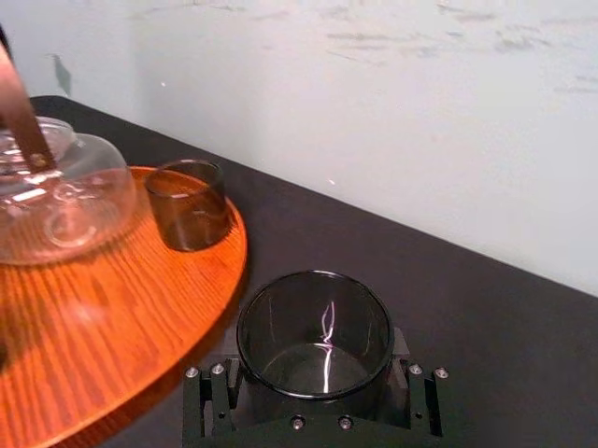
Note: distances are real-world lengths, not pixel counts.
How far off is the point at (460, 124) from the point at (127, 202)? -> 12.1 inches
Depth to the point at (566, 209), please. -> 11.1 inches
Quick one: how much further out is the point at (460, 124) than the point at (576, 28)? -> 2.9 inches
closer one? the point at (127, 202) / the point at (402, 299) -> The point at (402, 299)
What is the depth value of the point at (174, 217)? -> 12.3 inches
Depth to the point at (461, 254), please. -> 13.1 inches
